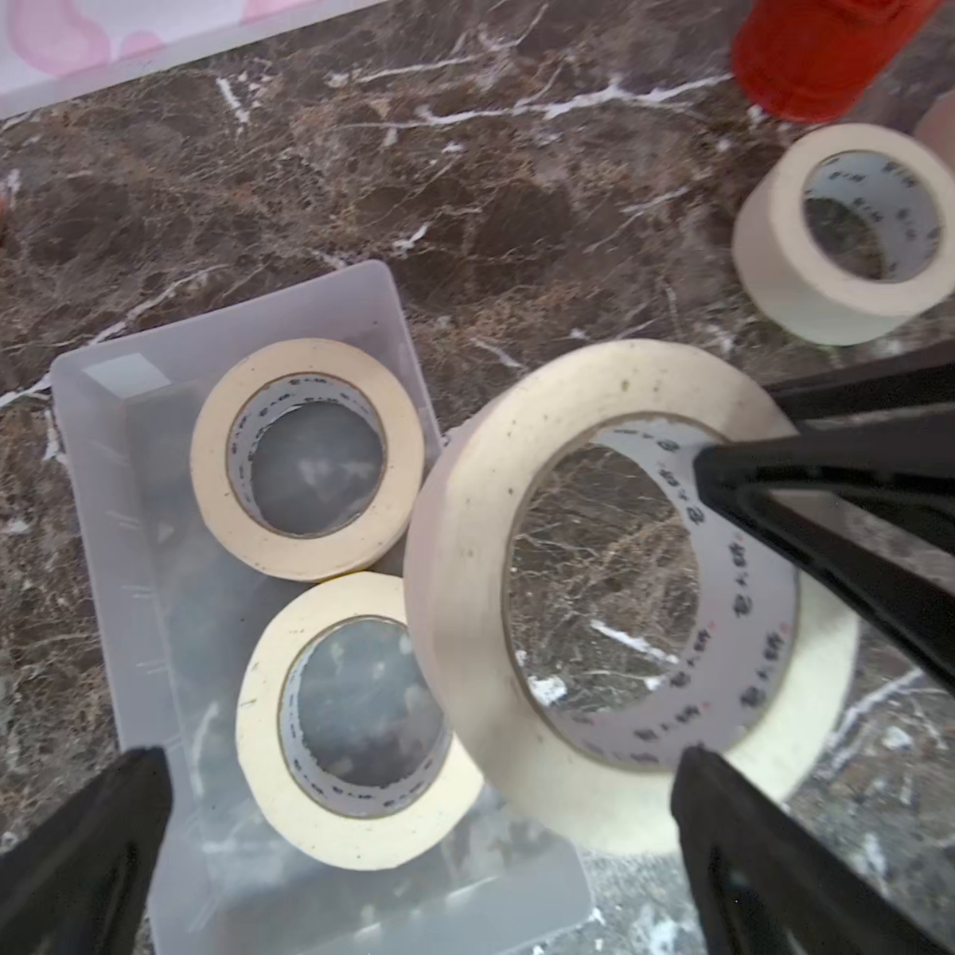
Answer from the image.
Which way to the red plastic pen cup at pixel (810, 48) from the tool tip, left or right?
Right

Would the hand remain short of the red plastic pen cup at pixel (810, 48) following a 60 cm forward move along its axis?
No

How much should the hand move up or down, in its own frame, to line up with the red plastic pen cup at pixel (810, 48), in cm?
15.7 cm up

